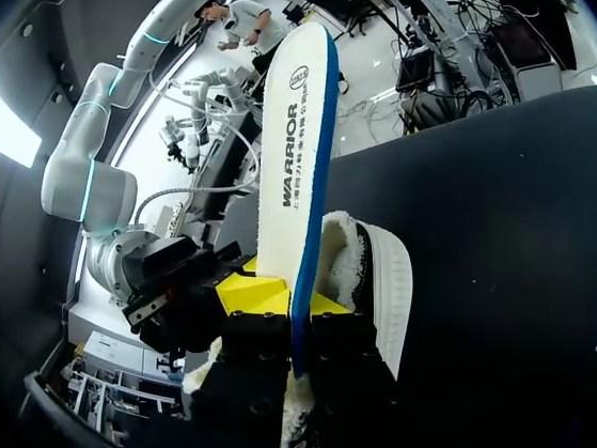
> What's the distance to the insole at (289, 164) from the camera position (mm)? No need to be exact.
96
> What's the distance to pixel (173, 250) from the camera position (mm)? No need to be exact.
180
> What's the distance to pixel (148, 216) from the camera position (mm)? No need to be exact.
3720
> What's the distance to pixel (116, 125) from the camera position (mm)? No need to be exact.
3062
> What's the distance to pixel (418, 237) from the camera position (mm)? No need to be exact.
147
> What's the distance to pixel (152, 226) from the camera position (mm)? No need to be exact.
3755
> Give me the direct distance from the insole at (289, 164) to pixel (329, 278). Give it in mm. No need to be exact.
66
